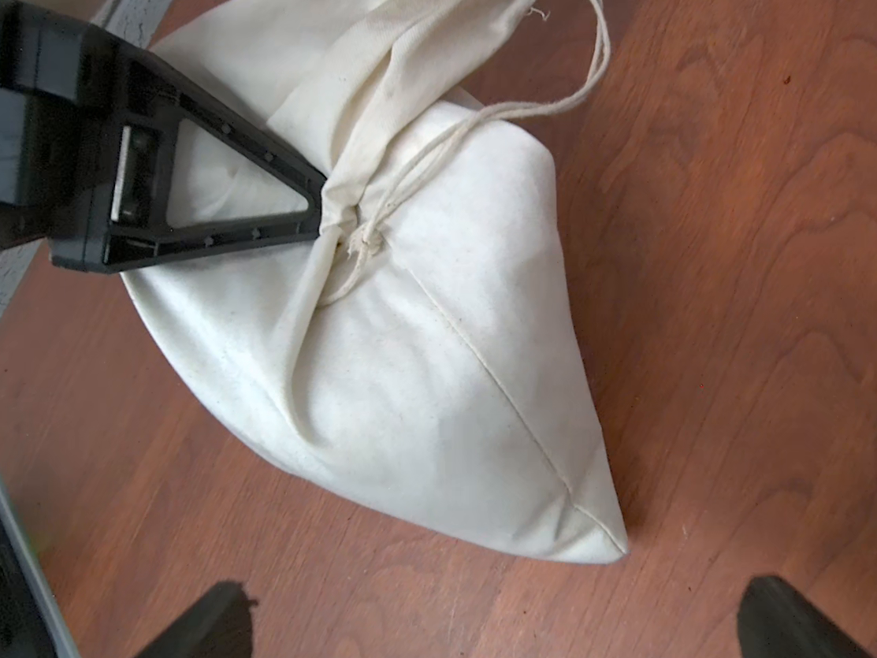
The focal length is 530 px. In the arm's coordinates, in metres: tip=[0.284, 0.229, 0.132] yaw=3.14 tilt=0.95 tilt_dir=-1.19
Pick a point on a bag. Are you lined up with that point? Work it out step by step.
Bag: at (388, 364)
Going straight down, the gripper lands at: (658, 578)
Offset right in the image ~ -0.059 m
Offset up in the image ~ 0.060 m
Image right, in the arm's axes = (cos(yaw), sin(yaw)) = (cos(3.14), sin(3.14)) = (-1.000, 0.002)
Image up, in the arm's axes = (-sin(yaw), cos(yaw)) = (-0.002, -1.000)
Move = offset right * image right + offset up * image up = -0.059 * (-1.000, 0.002) + 0.060 * (-0.002, -1.000) = (0.059, -0.060) m
New position = tip + move = (0.284, 0.229) + (0.059, -0.060) = (0.343, 0.169) m
Length of the move = sqrt(0.059**2 + (-0.060)**2) = 0.084 m
Lined up (within 0.02 m)? 0.084 >= 0.02, so no
